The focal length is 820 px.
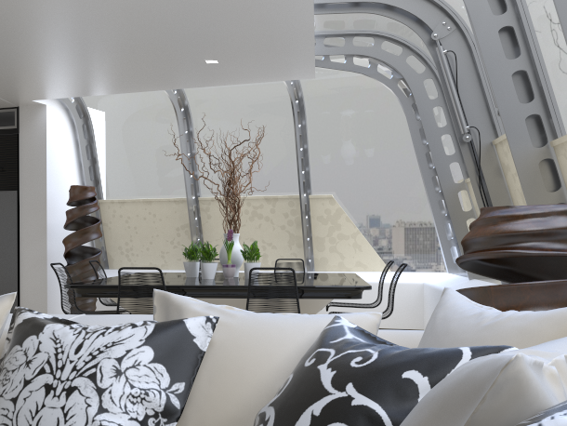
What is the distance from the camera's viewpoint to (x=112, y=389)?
179cm

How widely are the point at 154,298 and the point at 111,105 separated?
9.35 metres

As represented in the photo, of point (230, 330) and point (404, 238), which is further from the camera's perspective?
point (404, 238)

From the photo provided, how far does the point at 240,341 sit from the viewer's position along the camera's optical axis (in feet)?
6.48

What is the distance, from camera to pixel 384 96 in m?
10.2

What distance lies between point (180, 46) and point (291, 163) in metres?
3.46

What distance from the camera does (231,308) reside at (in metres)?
2.16

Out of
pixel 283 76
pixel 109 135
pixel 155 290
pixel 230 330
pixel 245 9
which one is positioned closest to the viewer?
pixel 230 330

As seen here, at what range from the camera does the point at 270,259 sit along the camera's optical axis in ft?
36.4

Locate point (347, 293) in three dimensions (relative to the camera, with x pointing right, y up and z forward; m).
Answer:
(0.50, -0.63, 6.53)

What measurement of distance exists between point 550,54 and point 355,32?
11.9ft

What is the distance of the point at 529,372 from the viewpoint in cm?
103

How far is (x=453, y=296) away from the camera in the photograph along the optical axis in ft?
6.83

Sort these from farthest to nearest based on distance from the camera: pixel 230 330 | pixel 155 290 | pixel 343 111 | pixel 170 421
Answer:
pixel 343 111 → pixel 155 290 → pixel 230 330 → pixel 170 421

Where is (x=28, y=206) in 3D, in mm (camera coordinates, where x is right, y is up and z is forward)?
(-3339, 96, 10579)

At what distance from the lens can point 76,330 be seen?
1939 millimetres

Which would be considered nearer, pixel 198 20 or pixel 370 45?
pixel 198 20

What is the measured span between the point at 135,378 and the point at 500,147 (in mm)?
5392

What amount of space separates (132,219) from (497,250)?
8887mm

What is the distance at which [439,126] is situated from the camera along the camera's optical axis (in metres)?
9.47

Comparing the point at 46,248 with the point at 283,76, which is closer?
the point at 283,76

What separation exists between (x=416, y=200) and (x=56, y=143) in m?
4.72

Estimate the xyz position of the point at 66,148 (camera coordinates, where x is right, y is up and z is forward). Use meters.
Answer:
(-2.93, 0.88, 10.99)
